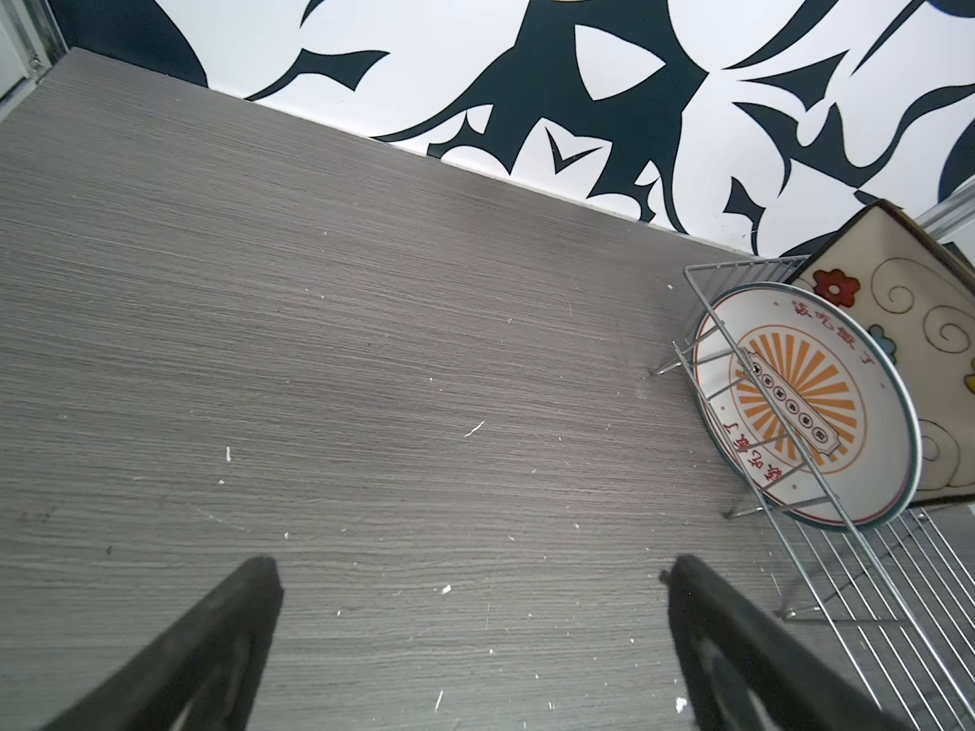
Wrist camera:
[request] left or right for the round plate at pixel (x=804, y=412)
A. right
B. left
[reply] A
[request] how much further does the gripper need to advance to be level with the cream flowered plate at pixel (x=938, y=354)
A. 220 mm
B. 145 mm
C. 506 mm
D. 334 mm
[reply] A
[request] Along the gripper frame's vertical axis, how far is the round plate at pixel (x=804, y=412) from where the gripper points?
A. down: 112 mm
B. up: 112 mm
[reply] A
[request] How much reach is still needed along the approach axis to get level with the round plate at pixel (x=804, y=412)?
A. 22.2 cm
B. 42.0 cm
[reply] A
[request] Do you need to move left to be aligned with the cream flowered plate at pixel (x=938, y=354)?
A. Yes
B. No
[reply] B
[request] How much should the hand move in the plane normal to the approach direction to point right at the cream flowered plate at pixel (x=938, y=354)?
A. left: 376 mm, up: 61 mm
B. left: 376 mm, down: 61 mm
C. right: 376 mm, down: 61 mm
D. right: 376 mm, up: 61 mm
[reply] C
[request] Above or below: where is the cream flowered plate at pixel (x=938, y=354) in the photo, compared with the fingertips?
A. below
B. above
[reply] B
